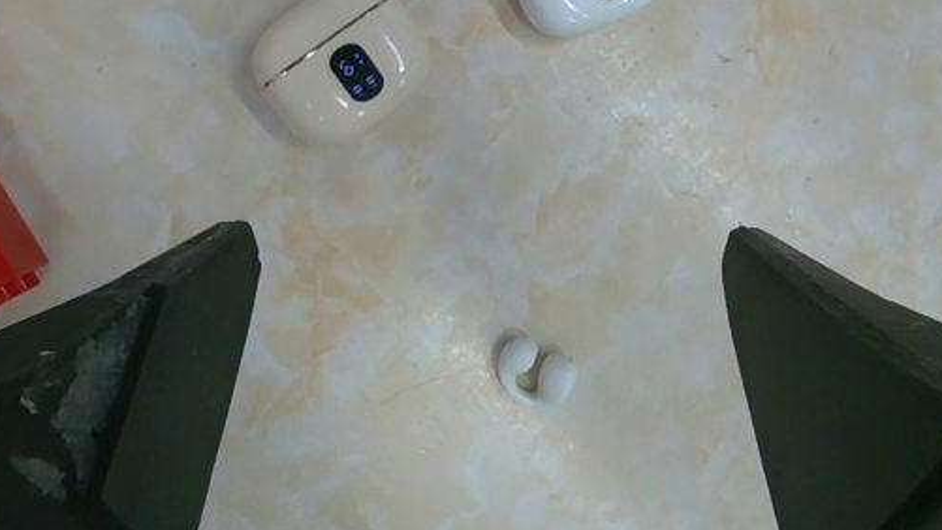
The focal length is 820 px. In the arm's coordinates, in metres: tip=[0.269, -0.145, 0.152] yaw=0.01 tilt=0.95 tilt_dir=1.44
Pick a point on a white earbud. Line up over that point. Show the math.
White earbud: at (518, 356)
Going straight down, the gripper lands at: (409, 225)
Error right in the picture ≈ 0.039 m
Error up in the picture ≈ -0.045 m
Picture right, in the arm's axes = (cos(yaw), sin(yaw)) = (cos(0.01), sin(0.01)) = (1.000, 0.010)
Picture up, in the arm's axes = (-sin(yaw), cos(yaw)) = (-0.010, 1.000)
Move = error right · picture right + error up · picture up = 0.039 · (1.000, 0.010) + (-0.045) · (-0.010, 1.000) = (0.039, -0.045) m
Target = tip + move = (0.269, -0.145) + (0.039, -0.045) = (0.308, -0.190) m
Length of the move = √(0.039² + (-0.045)²) = 0.060 m
Lined up already (within 0.02 m)? 0.060 ≥ 0.02, so no
